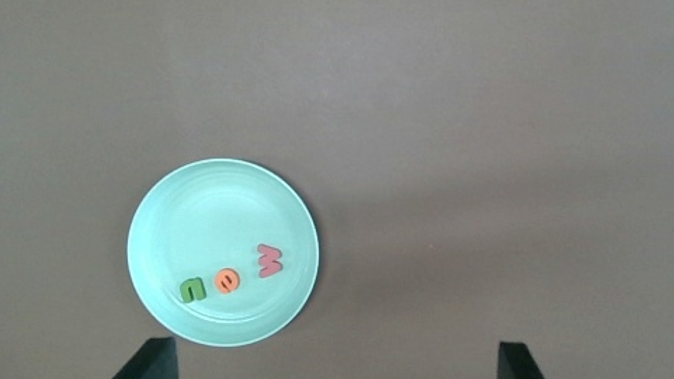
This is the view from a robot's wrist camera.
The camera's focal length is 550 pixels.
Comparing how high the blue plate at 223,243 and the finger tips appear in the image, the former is higher.
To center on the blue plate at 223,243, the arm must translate left.
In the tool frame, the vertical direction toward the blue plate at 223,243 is down.
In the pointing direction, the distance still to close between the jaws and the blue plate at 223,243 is 16.3 in.
